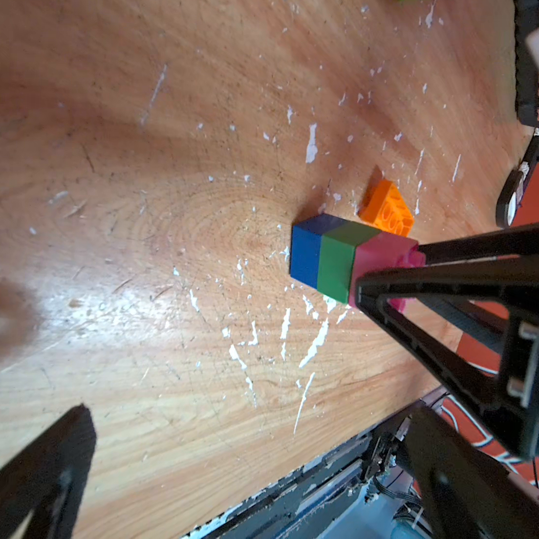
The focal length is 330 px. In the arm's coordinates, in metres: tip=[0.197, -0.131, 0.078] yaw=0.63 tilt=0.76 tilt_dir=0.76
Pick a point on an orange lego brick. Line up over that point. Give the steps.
Orange lego brick: at (385, 212)
Where the gripper would land: (146, 322)
Offset right in the image ≈ 0.177 m
Offset up in the image ≈ 0.010 m
Image right, in the arm's axes = (cos(yaw), sin(yaw)) = (cos(0.63), sin(0.63)) = (0.808, 0.589)
Image up, in the arm's axes = (-sin(yaw), cos(yaw)) = (-0.589, 0.808)
Move = offset right × image right + offset up × image up = 0.177 × (0.808, 0.589) + 0.010 × (-0.589, 0.808) = (0.137, 0.112) m
Goal = tip + move = (0.197, -0.131) + (0.137, 0.112) = (0.334, -0.019) m
Distance to move = √(0.137² + 0.112²) = 0.177 m
Already lined up (within 0.02 m)? 0.177 ≥ 0.02, so no
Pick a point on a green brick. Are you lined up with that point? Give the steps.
Green brick: at (339, 242)
Where the gripper would land: (146, 322)
Offset right in the image ≈ 0.090 m
Offset up in the image ≈ 0.017 m
Image right, in the arm's axes = (cos(yaw), sin(yaw)) = (cos(0.63), sin(0.63)) = (0.808, 0.589)
Image up, in the arm's axes = (-sin(yaw), cos(yaw)) = (-0.589, 0.808)
Move = offset right × image right + offset up × image up = 0.090 × (0.808, 0.589) + 0.017 × (-0.589, 0.808) = (0.063, 0.067) m
Goal = tip + move = (0.197, -0.131) + (0.063, 0.067) = (0.260, -0.064) m
Distance to move = √(0.063² + 0.067²) = 0.092 m
Lined up (within 0.02 m)? 0.092 ≥ 0.02, so no
